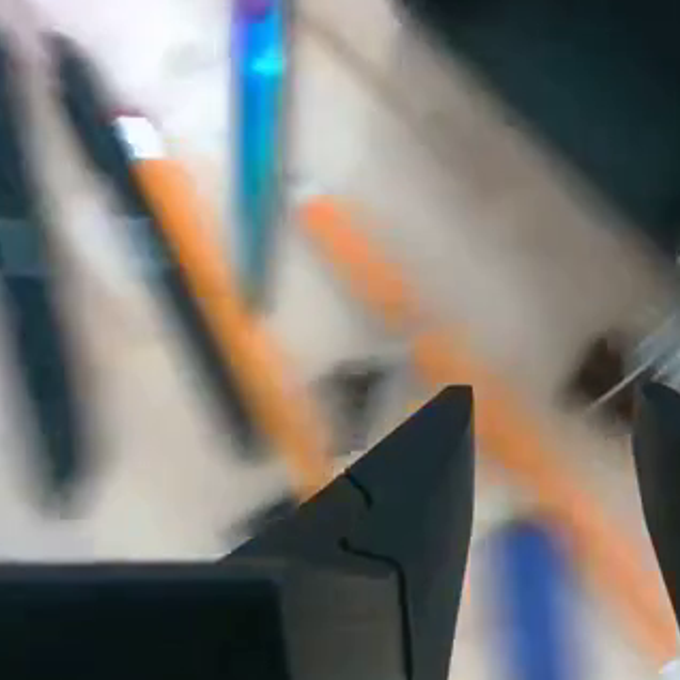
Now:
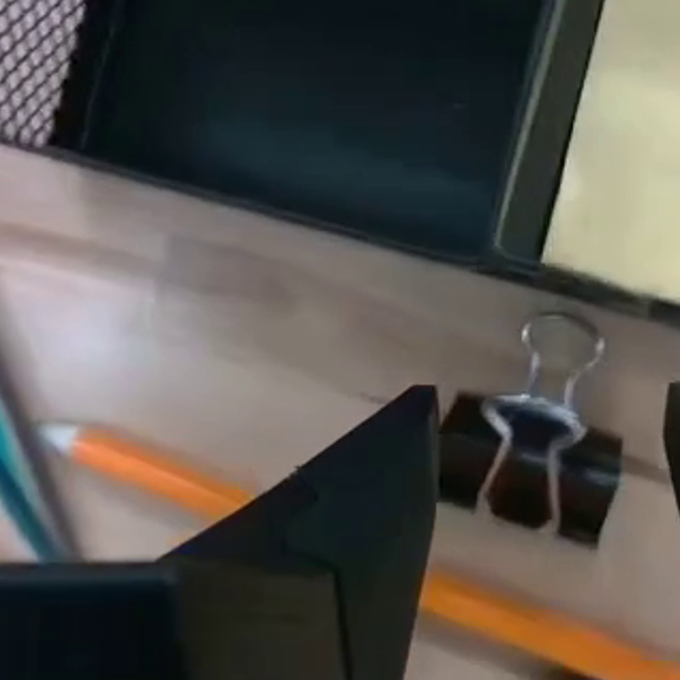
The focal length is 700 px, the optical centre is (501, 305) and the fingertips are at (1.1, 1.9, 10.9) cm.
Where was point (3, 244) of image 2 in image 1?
[321, 41]
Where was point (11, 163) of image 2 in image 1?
out of view
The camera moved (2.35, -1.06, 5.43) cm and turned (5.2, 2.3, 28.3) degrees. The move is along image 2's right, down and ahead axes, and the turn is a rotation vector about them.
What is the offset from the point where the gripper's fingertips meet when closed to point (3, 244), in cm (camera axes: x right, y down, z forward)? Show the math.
Same point in image 1: (321, 41)
Lens distortion: small
With the camera's turn undone = (321, 41) rotated by (-5.2, -2.3, -28.3) degrees = (208, 227)
Disparity in x = 208 - 3 = 205 px
Pixels from centre = 208 - 501 = -293 px
Depth = (focal length * move right - pixels from centre * move ahead) / disparity = (700 * 2.35 - (-293) * 5.43) / 205 = (1645 - (-1590.99)) / 205 = 3235.99 / 205 = 15.8 cm
Right of the camera ~ -11.4 cm
Down from the camera ~ -1.4 cm
Offset = (right, down, depth) - fingertips = (-11.4, -1.4, 15.8) - (1.1, 1.9, 10.9) = (-12.5, -3.3, 4.9) cm
Between the fingers? no
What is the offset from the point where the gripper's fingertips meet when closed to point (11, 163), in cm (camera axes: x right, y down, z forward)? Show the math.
Same point in image 1: out of view, so can't triangulate
Depth by eye ~ 15.5 cm
Right of the camera ~ -11.0 cm
Down from the camera ~ -3.2 cm
Offset = (right, down, depth) - fingertips = (-11.0, -3.2, 15.5) - (1.1, 1.9, 10.9) = (-12.1, -5.1, 4.6) cm
Between the fingers? no
